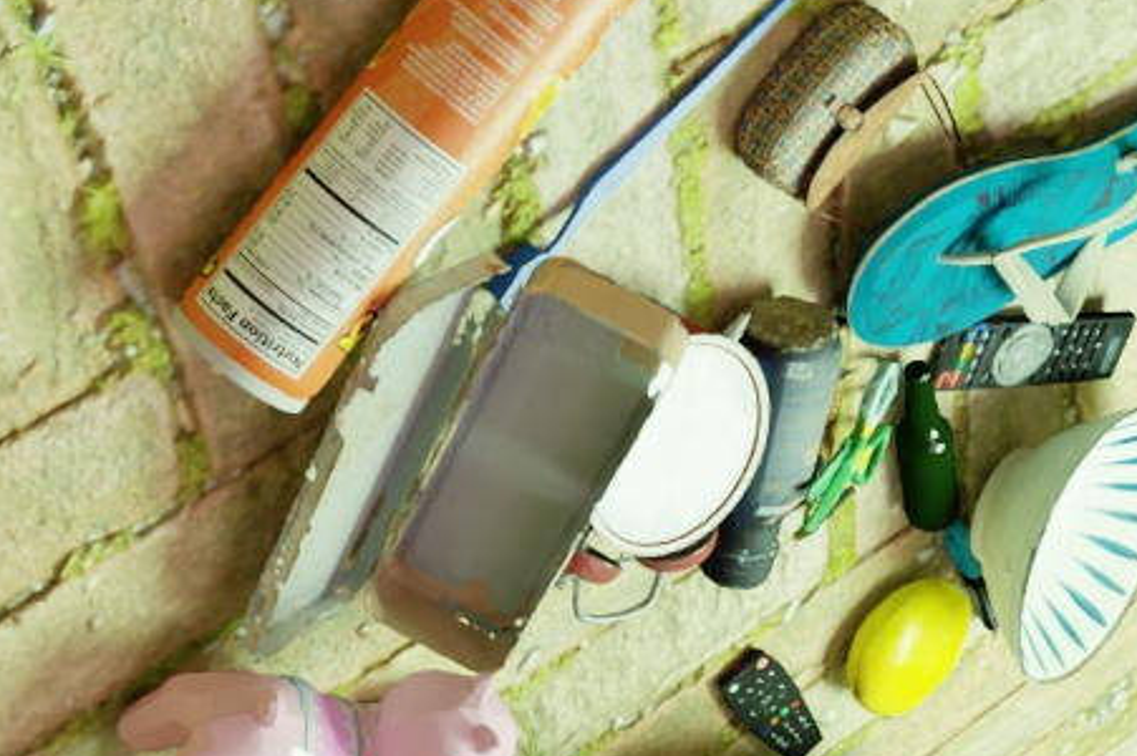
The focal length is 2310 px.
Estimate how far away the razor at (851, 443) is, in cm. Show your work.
Opposite edges: (837, 326), (818, 531)
True size across the line of sight: about 10.8 cm
Apparent size = sqrt((837 - 818)^2 + (531 - 326)^2) = 206 px
Distance = focal length * true size / apparent size = 2310 * 10.8 / 206 = 121.1 cm
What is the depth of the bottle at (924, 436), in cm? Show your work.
Opposite edges: (914, 360), (937, 531)
True size across the line of sight: about 9.5 cm
Apparent size = sqrt((937 - 914)^2 + (531 - 360)^2) = 173 px
Distance = focal length * true size / apparent size = 2310 * 9.5 / 173 = 126.8 cm
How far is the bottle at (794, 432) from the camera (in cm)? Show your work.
Opposite edges: (796, 297), (753, 589)
True size across the line of sight: about 14.7 cm
Apparent size = sqrt((796 - 753)^2 + (589 - 297)^2) = 295 px
Distance = focal length * true size / apparent size = 2310 * 14.7 / 295 = 115.1 cm
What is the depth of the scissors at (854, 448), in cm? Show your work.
Opposite edges: (903, 365), (803, 537)
True size across the line of sight: about 10.3 cm
Apparent size = sqrt((903 - 803)^2 + (537 - 365)^2) = 199 px
Distance = focal length * true size / apparent size = 2310 * 10.3 / 199 = 119.6 cm
